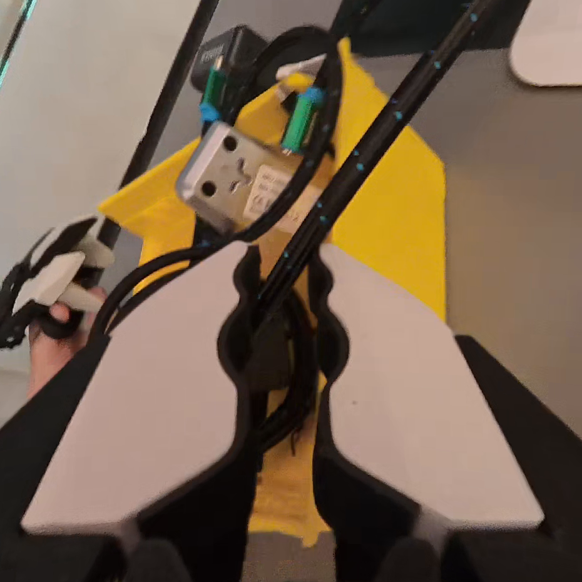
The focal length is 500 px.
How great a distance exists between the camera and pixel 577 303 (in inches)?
8.76

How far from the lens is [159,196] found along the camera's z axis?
37.9cm

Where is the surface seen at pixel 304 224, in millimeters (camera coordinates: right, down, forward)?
(3, -16, 121)

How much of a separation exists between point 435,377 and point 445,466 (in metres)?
0.018

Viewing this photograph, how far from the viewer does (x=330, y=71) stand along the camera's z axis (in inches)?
8.42

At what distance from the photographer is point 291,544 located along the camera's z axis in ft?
0.995

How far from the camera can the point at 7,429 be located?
0.077 metres

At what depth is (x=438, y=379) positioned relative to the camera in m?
0.086

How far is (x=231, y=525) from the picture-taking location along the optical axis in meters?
0.079

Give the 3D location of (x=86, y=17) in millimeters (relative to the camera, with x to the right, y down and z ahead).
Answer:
(-1008, -1354, 2455)

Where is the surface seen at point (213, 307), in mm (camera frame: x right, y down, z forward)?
(-16, 3, 103)

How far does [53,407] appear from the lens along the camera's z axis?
0.264 feet

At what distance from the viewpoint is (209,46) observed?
0.457m
